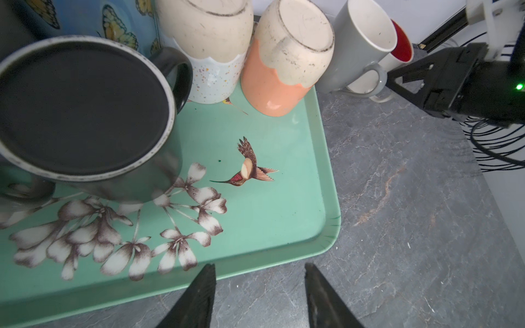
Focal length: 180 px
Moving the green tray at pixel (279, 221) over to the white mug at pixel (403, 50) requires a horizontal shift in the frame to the right.
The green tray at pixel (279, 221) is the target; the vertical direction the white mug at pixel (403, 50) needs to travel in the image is down.
